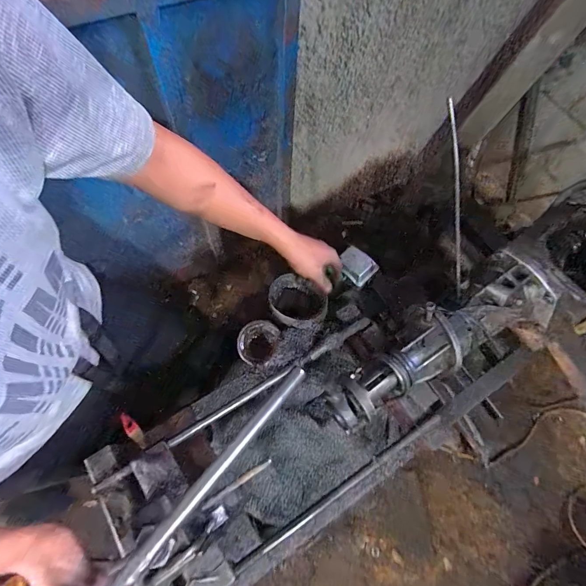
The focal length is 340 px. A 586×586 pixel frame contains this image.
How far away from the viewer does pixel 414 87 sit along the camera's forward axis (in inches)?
42.98

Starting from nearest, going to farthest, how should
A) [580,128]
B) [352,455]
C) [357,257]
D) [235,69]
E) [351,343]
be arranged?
[351,343] < [357,257] < [235,69] < [352,455] < [580,128]

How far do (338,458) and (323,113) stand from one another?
1.03 metres

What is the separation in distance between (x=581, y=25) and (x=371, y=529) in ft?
5.57

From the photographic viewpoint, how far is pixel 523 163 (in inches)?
57.47

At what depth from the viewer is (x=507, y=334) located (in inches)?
28.65

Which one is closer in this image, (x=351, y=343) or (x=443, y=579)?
(x=351, y=343)

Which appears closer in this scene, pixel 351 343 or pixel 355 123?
pixel 351 343

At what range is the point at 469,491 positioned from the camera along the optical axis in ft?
3.93

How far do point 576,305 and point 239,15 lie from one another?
52.12 inches

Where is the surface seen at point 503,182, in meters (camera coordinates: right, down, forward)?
(0.983, -0.510, 1.570)

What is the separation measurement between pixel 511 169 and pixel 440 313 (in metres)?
1.33

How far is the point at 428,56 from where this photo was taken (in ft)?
3.35

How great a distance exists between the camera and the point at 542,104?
1273 millimetres

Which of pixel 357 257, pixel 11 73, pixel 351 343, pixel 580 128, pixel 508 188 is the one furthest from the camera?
pixel 508 188

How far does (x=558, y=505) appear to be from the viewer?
1139 millimetres

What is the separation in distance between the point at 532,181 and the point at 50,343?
177.5 centimetres

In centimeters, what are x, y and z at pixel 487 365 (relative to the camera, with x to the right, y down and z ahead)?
(44.1, 16.6, 75.0)

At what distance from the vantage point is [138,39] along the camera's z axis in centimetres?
65.0

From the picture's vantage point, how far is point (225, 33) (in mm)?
741

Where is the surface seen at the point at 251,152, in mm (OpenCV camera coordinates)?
(-125, -431, 1057)

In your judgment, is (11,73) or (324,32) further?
(324,32)

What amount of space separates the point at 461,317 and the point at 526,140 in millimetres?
1277
